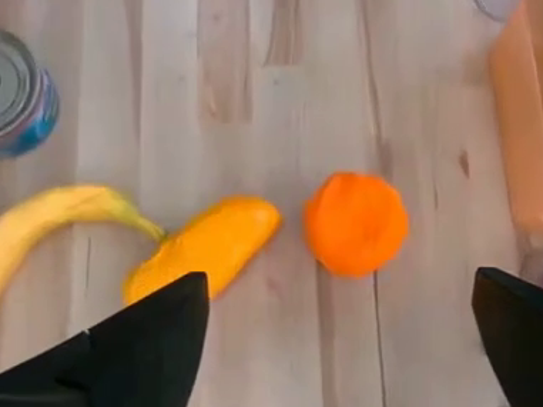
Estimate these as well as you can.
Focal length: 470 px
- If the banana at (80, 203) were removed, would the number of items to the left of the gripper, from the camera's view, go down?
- Yes
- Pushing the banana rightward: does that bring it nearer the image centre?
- Yes
